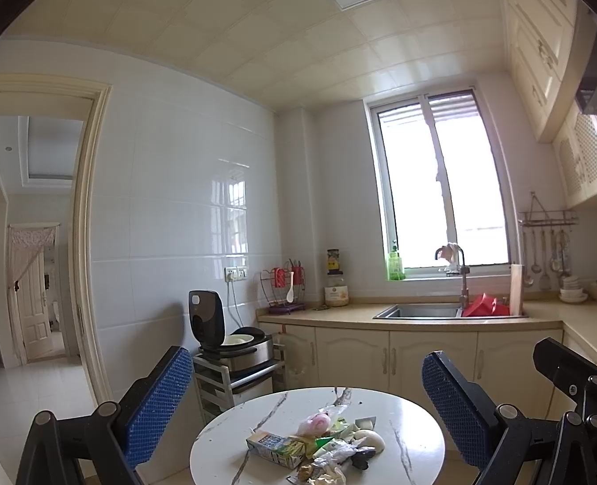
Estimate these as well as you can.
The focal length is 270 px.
the surface at (x=477, y=228) vs the surface at (x=162, y=282), which is further away
A) the surface at (x=162, y=282)
B) the surface at (x=477, y=228)
-> B) the surface at (x=477, y=228)
Find the real distance, not the image one, between the surface at (x=379, y=162) and the surface at (x=89, y=268).
A) 1.39m
B) 1.98m
-> B) 1.98m
Camera distance of the surface at (x=277, y=163)?
A) 2.26m
B) 5.08m
C) 1.51m
D) 3.39m
-> A) 2.26m
